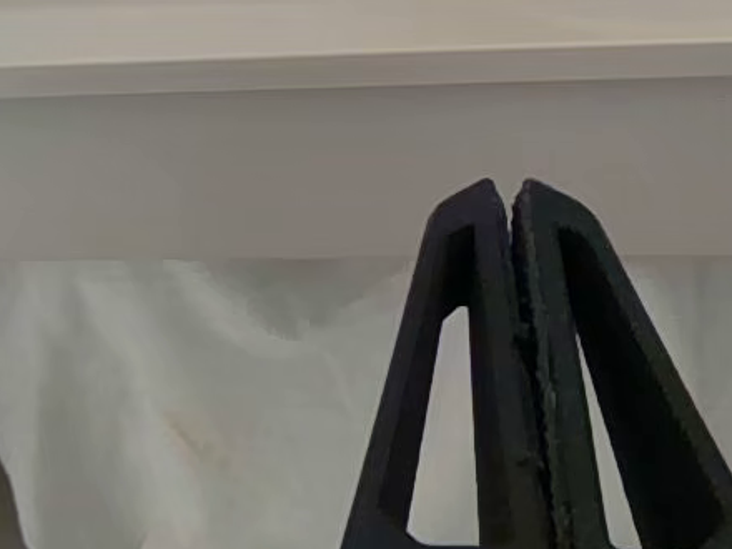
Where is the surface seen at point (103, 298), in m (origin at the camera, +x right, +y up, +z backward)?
(-0.153, -0.014, -0.640)

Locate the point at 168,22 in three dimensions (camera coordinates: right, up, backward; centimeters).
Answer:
(-7.7, 9.9, -42.5)

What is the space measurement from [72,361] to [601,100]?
0.40 meters

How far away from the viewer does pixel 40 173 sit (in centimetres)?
45.3

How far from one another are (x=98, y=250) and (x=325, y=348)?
18.6cm

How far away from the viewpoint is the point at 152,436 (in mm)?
695

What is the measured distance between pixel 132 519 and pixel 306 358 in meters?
0.20

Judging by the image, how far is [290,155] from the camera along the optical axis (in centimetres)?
42.7

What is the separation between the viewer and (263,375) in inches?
25.66

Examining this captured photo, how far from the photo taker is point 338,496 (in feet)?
2.24

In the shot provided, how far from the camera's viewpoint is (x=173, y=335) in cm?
64.8

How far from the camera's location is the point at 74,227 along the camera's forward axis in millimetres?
474

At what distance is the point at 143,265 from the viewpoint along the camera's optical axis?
2.044 ft

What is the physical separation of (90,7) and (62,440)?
350mm

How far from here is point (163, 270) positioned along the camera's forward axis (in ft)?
2.05

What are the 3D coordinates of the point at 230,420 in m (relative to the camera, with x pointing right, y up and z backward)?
(-0.084, -0.090, -0.673)
